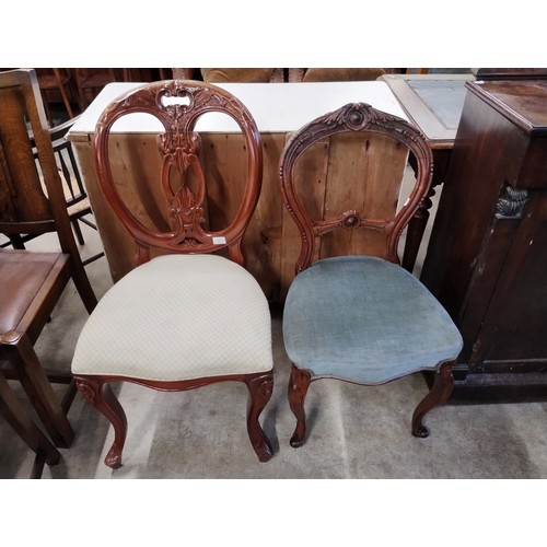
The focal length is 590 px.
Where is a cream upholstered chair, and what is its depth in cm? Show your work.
Position in the image: (187, 277)
Opposite edges: (118, 464), (181, 80)
Apparent span = √((181 - 118)² + (464 - 80)²) = 389 px
Actual span ≈ 98.3 cm
Depth = focal length × actual span / apparent span = 590 × 98.3 / 389 = 149.1 cm
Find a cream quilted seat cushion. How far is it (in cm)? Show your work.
Position in the image: (177, 323)
Opposite edges: (79, 338), (267, 310)
Apparent span = √((267 - 79)² + (338 - 310)²) = 190 px
Actual span ≈ 45.9 cm
Depth = focal length × actual span / apparent span = 590 × 45.9 / 190 = 142.5 cm
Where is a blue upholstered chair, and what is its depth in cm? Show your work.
Position in the image: (359, 260)
Opposite edges: (346, 106), (415, 434)
Apparent span = √((415 - 346)² + (434 - 106)²) = 335 px
Actual span ≈ 87.3 cm
Depth = focal length × actual span / apparent span = 590 × 87.3 / 335 = 153.8 cm
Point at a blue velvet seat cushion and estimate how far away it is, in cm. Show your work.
Position in the image: (364, 322)
Opposite edges: (286, 309), (461, 337)
Apparent span = √((461 - 286)² + (337 - 309)²) = 177 px
Actual span ≈ 43.7 cm
Depth = focal length × actual span / apparent span = 590 × 43.7 / 177 = 145.7 cm
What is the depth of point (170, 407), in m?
1.810
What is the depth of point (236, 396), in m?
1.840
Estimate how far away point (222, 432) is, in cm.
173.9
